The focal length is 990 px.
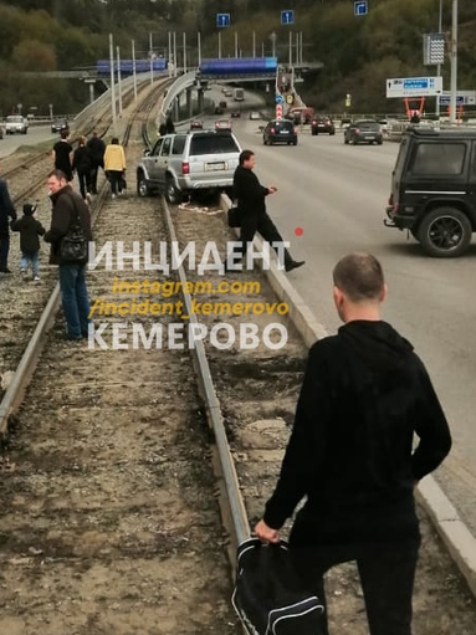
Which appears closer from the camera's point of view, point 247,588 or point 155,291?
point 247,588

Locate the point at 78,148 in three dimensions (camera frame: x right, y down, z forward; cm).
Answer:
(-396, -420, 2424)

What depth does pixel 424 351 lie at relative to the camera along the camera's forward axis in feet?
32.4

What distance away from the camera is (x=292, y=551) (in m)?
3.67

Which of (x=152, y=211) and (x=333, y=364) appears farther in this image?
(x=152, y=211)

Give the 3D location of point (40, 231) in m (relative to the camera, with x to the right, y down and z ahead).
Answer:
(-2.93, -1.27, 14.45)

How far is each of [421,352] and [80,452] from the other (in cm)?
392

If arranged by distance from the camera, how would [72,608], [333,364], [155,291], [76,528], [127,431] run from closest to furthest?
[333,364]
[72,608]
[76,528]
[127,431]
[155,291]

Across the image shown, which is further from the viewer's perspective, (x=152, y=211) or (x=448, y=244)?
(x=152, y=211)

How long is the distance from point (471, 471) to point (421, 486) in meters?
0.87

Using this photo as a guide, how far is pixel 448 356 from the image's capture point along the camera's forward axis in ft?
31.9

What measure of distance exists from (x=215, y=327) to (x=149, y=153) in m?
19.3

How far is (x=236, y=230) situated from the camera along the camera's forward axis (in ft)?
64.5

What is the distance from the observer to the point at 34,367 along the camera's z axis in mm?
9542

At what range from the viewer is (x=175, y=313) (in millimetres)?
12419

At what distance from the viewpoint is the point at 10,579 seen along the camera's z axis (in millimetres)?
5351

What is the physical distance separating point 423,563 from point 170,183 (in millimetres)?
20359

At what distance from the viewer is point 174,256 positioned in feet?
53.5

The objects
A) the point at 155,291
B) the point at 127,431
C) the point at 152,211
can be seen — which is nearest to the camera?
the point at 127,431

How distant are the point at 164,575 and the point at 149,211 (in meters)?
19.3

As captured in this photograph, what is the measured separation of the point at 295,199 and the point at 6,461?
60.4 feet

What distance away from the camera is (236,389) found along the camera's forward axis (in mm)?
8985

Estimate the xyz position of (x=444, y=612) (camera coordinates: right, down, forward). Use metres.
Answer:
(1.01, 1.45, 4.96)
